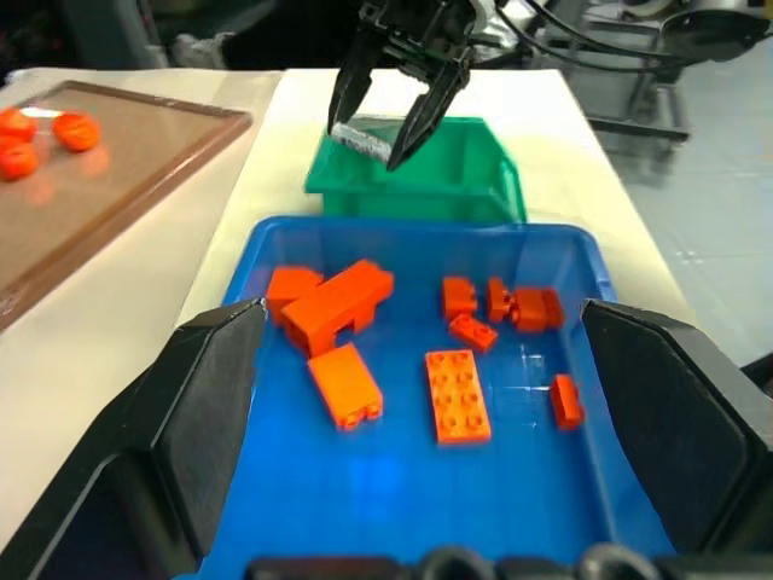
<question>Could a parallel gripper set to 5 cm close around the orange plate at 454,383?
1. Yes
2. No</question>
<answer>1.</answer>
